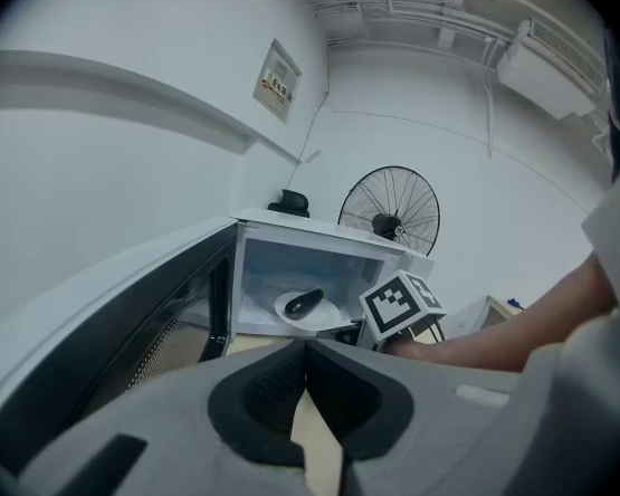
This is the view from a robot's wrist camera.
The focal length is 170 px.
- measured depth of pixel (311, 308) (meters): 0.39
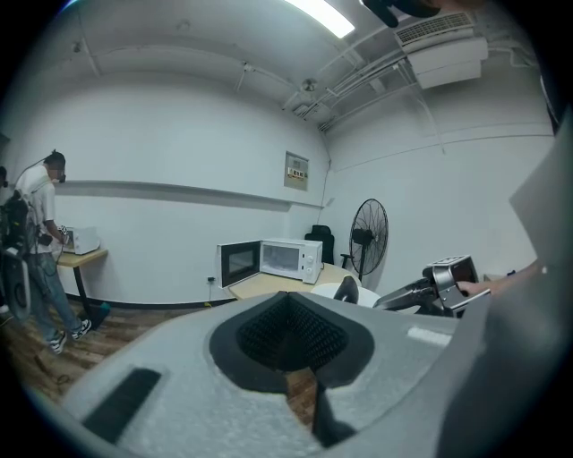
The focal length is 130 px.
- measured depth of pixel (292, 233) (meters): 2.07
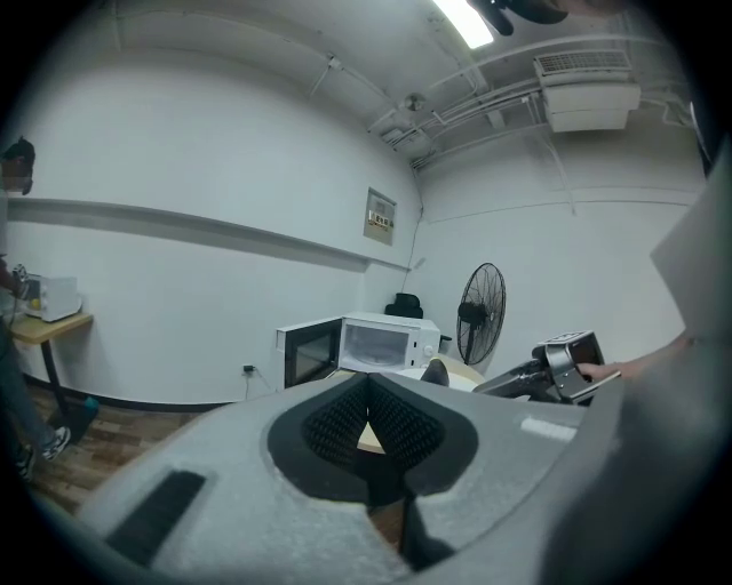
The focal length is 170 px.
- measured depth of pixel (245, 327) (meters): 1.17
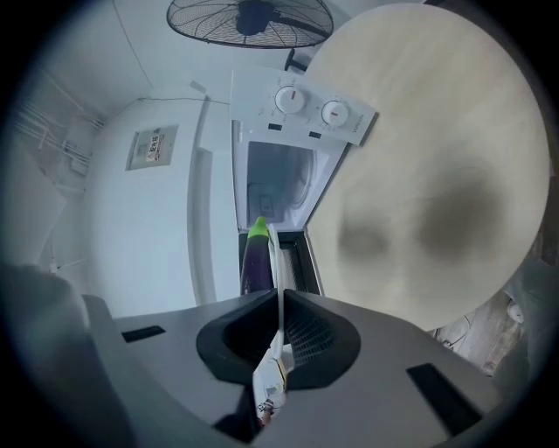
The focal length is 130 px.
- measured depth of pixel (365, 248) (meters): 0.24
